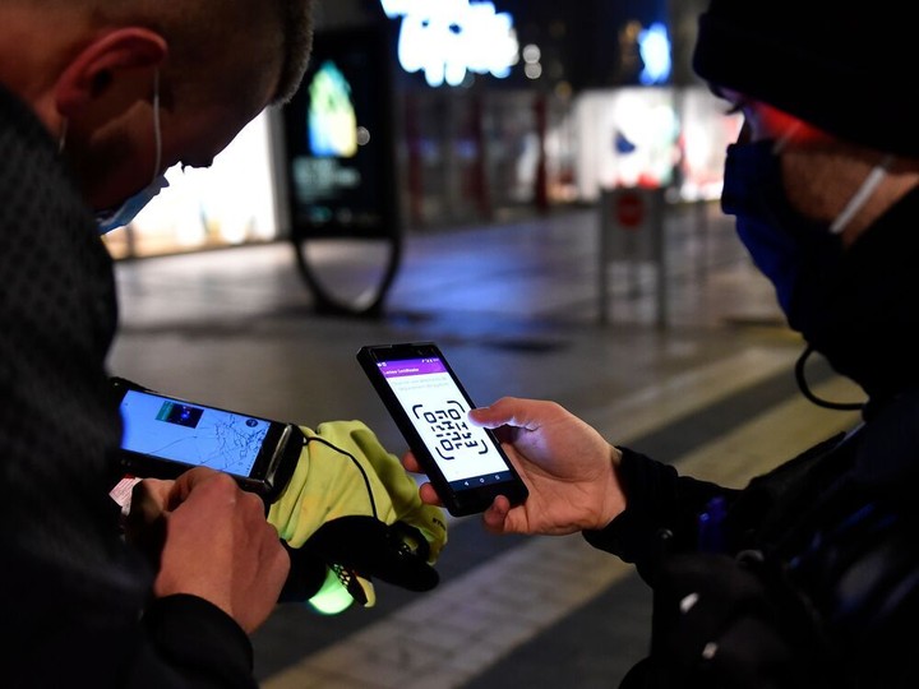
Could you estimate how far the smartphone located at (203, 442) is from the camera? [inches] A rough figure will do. 52
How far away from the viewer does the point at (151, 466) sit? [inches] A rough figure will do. 50
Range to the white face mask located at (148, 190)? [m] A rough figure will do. 1.14
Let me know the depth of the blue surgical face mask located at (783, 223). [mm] 1165
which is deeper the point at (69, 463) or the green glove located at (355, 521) green glove located at (355, 521)
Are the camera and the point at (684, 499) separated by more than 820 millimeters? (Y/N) Y.
